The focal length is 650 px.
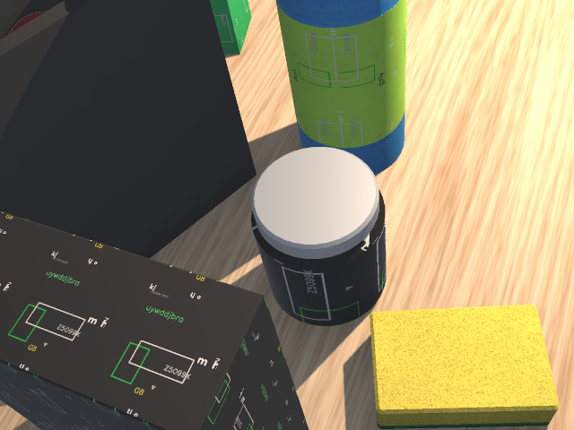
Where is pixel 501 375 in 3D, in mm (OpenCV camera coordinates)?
(129, 97, 397)

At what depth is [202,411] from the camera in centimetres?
23.2

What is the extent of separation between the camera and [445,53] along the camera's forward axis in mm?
609

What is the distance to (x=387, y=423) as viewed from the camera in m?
0.408

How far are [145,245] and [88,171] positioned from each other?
0.101 m

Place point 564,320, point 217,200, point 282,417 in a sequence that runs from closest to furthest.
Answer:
1. point 282,417
2. point 564,320
3. point 217,200

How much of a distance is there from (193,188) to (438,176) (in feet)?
0.641

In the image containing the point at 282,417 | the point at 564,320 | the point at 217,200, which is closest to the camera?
the point at 282,417

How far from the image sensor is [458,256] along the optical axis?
1.587 ft

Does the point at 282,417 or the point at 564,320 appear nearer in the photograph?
the point at 282,417

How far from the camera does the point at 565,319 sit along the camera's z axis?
1.462 ft

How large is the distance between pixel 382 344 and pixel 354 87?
175 millimetres

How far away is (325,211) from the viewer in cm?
39.5

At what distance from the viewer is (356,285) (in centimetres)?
42.2

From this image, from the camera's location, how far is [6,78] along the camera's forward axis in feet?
1.137

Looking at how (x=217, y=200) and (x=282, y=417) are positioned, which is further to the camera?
(x=217, y=200)

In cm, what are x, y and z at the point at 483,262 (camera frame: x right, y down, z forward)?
(14.2, 3.5, 47.8)

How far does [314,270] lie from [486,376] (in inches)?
4.78

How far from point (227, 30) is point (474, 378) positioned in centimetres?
39.5

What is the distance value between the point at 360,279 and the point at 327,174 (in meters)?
0.071

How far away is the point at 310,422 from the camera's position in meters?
0.427

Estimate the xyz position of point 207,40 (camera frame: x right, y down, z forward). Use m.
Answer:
(-0.052, -0.115, 0.430)
